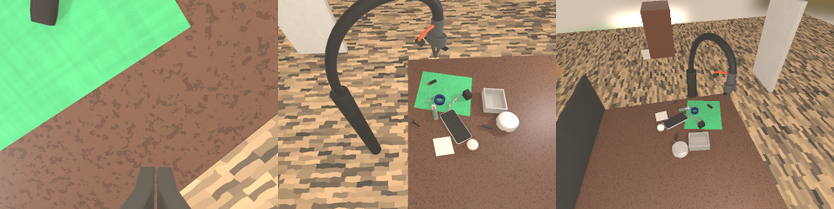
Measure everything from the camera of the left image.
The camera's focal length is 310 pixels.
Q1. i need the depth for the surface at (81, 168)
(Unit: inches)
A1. 9.7 in

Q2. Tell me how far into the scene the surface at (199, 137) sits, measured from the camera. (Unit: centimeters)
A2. 22.7 cm

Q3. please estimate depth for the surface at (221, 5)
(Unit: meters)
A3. 0.190 m

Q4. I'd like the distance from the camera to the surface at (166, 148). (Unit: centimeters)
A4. 23.2 cm

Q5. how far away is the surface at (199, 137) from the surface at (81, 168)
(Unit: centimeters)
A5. 9.7 cm

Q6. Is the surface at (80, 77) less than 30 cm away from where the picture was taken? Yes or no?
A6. yes

